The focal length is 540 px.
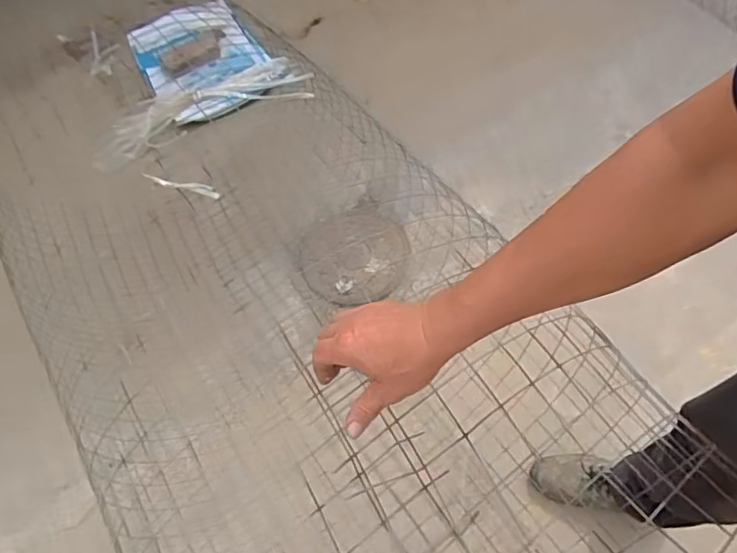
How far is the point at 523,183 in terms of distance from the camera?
67.20 inches

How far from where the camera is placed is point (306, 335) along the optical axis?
1.432 m

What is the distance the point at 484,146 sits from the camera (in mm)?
1706

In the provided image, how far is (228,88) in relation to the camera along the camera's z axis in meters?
0.888

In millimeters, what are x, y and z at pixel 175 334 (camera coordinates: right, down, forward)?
(-486, 145, 1344)

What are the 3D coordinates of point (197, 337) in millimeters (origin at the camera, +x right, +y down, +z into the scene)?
(-435, 154, 1361)

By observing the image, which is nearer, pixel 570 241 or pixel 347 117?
pixel 570 241

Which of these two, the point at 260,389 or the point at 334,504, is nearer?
the point at 334,504

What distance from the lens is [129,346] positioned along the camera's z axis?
49.17 inches

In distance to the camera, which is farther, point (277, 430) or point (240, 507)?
point (277, 430)

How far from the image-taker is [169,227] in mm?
1433

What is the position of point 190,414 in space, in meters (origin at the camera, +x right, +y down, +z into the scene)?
(-0.394, 0.305, 1.188)

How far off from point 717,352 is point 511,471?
55.1cm

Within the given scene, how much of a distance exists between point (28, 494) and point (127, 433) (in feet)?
1.514

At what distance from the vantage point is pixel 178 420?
115.8 cm

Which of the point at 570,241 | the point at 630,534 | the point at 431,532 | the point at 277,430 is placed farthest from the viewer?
the point at 277,430

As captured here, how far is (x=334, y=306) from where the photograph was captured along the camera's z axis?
1.413 meters

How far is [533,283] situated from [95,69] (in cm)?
98.3

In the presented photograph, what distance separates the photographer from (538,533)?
1.062 metres

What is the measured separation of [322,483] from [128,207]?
33.40 inches

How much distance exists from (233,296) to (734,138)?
1.287 metres

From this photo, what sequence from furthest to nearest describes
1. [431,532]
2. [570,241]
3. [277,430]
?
[277,430]
[431,532]
[570,241]

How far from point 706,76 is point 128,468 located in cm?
224.7
